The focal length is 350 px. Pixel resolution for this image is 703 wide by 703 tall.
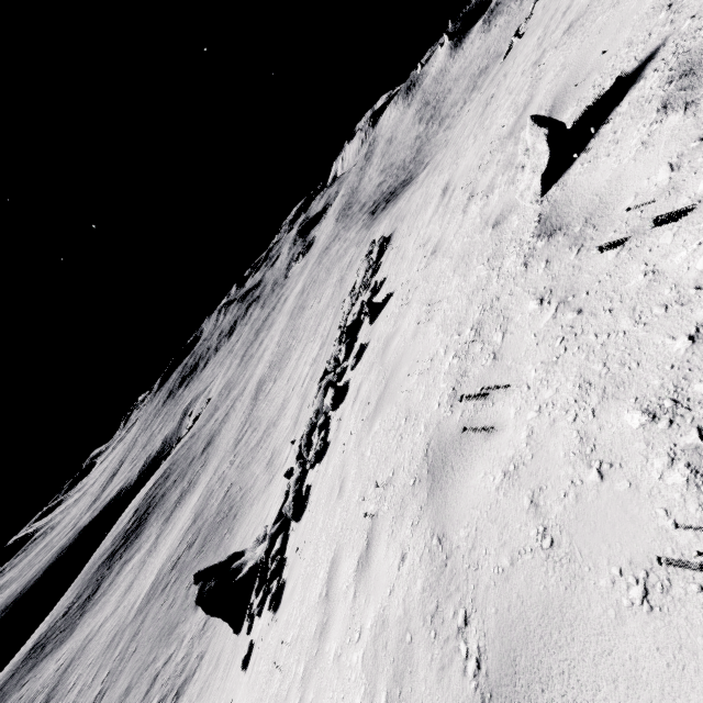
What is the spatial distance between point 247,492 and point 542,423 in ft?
81.7

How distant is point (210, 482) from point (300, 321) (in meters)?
20.9

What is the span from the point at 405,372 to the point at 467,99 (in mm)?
65713

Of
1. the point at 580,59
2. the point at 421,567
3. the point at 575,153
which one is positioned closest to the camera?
the point at 421,567

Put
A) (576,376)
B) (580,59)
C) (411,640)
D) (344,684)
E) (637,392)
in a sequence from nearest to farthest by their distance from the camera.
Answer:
(637,392), (576,376), (411,640), (344,684), (580,59)

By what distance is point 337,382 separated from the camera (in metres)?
12.0

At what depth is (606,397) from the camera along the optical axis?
64.8 inches

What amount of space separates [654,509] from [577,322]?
1144 mm

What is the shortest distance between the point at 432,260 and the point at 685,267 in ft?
17.4

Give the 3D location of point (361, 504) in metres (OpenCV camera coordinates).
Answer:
(0.12, 1.74, 3.99)

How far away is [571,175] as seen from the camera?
3.06 meters

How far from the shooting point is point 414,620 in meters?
2.15

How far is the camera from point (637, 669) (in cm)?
107

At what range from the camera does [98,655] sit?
27.6 meters

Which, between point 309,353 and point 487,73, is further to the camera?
point 487,73

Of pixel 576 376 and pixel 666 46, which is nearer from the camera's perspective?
pixel 576 376

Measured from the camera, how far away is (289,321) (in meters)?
52.7

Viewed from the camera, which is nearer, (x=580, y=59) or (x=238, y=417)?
(x=580, y=59)

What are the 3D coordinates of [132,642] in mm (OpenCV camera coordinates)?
(-14242, 18882, 22844)

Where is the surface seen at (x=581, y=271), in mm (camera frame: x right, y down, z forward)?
(1490, -516, 2275)

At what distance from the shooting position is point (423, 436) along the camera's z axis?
3.29 metres

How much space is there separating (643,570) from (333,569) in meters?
3.58

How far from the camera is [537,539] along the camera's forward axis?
5.31ft
